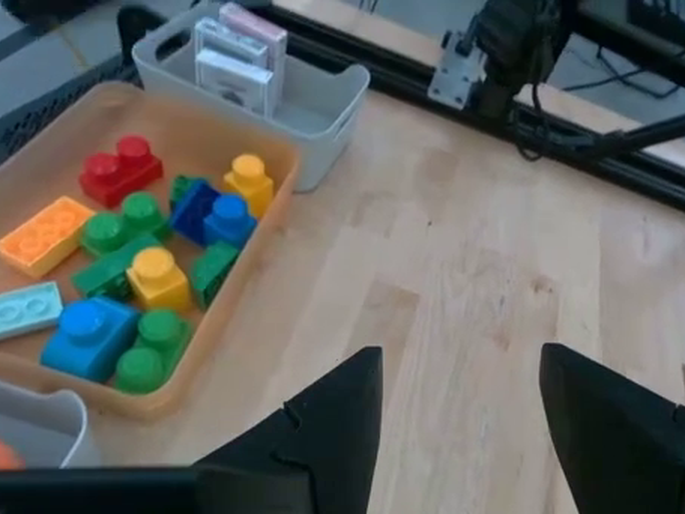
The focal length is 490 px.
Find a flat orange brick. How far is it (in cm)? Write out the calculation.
Location: (44, 235)
Opposite edges: (33, 216), (65, 259)
Apparent span = sqrt((65 - 33)**2 + (259 - 216)**2) = 54 px
Real span ~ 4.2 cm
Depth = focal length * real span / apparent span = 490 * 4.2 / 54 = 38.1 cm
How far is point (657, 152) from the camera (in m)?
0.709
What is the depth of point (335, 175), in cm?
52.1
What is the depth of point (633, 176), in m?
0.641
